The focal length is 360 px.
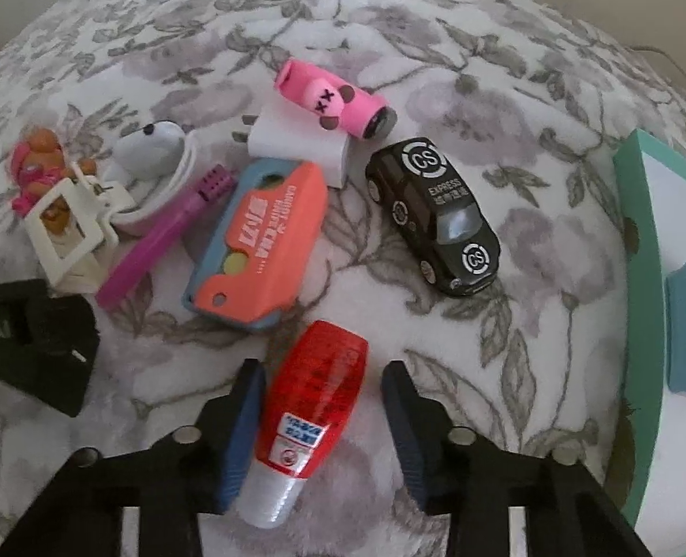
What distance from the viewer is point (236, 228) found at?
0.126 metres

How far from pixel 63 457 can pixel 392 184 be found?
190mm

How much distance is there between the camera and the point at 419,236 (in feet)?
0.439

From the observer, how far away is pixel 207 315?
12.2 centimetres

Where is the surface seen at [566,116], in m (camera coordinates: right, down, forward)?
(0.135, -0.095, 0.165)

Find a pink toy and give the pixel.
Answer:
(334,100)

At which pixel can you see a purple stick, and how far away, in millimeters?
(164,238), 129 millimeters

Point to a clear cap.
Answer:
[271,495]

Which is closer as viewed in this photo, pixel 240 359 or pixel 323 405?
pixel 323 405

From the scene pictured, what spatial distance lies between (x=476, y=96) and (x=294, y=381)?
174 mm

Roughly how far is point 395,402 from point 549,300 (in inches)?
3.43

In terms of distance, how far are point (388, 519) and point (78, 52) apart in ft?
1.479

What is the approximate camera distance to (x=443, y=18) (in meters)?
0.218

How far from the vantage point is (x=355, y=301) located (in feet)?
0.451

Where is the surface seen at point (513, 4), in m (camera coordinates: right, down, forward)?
(0.177, -0.272, 0.245)

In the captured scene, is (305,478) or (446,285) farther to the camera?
(446,285)

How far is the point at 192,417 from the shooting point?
119 millimetres

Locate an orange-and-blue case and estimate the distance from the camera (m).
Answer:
(262, 250), 0.122 m

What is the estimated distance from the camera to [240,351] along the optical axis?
130mm

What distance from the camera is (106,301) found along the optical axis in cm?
12.5

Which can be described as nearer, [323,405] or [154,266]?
[323,405]

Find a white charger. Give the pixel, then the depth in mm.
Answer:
(297, 143), 136 mm

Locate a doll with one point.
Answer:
(37, 163)
